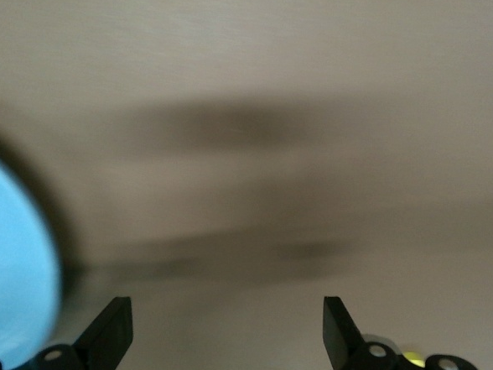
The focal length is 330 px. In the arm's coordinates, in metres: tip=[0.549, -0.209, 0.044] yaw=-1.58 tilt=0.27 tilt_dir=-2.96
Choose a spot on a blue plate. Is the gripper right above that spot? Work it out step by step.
Blue plate: at (18, 260)
Going straight down, the gripper lands at: (229, 248)
Gap right in the picture ≈ -0.127 m
Gap up in the picture ≈ 0.005 m (measured parallel to the ground, though from here the point appears below the landing spot)
Picture right, in the arm's axes = (cos(yaw), sin(yaw)) = (cos(-1.58), sin(-1.58)) = (-0.009, -1.000)
Picture up, in the arm's axes = (-sin(yaw), cos(yaw)) = (1.000, -0.009)
Move = gap right × picture right + gap up × picture up = -0.127 × (-0.009, -1.000) + 0.005 × (1.000, -0.009) = (0.006, 0.127) m
Goal = tip + move = (0.549, -0.209) + (0.006, 0.127) = (0.555, -0.082) m
Length of the move = √(0.006² + 0.127²) = 0.127 m
Lined up (within 0.02 m)? 0.127 ≥ 0.02, so no
